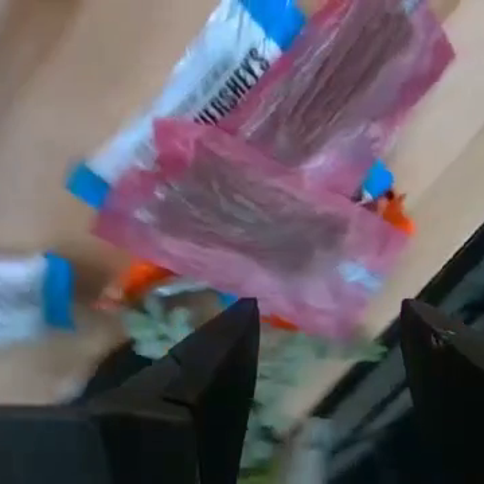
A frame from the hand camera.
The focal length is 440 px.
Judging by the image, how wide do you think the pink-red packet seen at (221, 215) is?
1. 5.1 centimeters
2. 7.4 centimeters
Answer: 1
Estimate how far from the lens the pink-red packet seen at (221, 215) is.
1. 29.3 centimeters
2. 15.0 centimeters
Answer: 2
